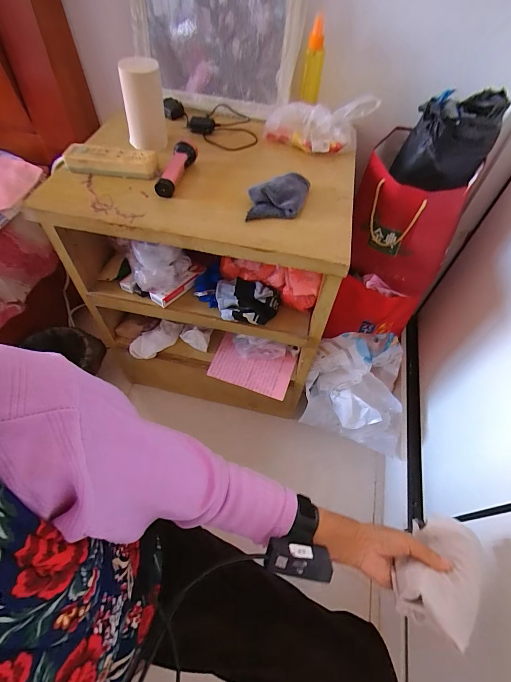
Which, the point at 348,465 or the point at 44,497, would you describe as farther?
the point at 348,465

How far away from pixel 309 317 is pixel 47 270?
2.503ft

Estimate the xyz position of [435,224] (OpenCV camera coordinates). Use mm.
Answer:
(361, -234, 678)

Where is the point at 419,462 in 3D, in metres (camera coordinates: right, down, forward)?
(0.458, 0.339, 0.946)

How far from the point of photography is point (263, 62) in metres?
0.71

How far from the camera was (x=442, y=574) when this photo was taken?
16.28 inches

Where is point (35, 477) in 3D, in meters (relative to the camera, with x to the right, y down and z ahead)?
(-0.105, 0.065, 0.161)

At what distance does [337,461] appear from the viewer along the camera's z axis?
1.03m

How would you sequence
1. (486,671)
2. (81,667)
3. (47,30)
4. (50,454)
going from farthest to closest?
(47,30)
(486,671)
(81,667)
(50,454)

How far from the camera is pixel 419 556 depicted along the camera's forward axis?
424 millimetres

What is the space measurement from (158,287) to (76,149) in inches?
11.06

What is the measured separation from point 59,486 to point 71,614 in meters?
0.12

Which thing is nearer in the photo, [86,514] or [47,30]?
[86,514]

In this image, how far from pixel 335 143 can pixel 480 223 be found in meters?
0.47

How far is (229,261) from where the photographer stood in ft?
2.38

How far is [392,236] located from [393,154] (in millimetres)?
204

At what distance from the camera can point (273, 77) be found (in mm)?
708

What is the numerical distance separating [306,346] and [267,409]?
0.37 metres

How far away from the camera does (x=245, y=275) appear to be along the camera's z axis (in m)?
0.73

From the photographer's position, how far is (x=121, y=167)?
1.991 feet

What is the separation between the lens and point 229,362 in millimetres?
888

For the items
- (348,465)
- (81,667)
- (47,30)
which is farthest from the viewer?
(348,465)

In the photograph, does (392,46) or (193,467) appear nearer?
(193,467)
